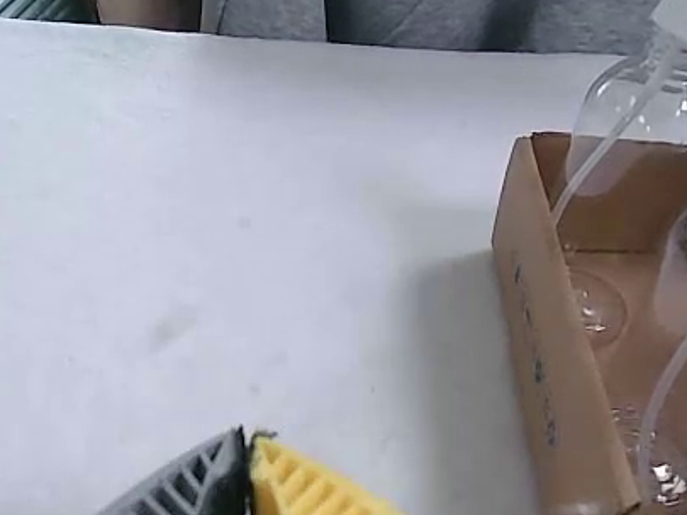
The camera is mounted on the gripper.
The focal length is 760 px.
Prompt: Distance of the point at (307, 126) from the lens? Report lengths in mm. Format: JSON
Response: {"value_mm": 457}

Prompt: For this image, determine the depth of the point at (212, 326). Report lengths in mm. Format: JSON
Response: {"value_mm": 333}

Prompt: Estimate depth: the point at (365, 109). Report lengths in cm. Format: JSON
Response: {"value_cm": 47.5}

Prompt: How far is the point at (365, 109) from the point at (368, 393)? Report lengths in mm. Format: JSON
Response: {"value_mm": 219}

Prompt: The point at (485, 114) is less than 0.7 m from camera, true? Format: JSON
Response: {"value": true}

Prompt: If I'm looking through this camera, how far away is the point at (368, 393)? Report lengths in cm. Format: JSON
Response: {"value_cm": 31.2}

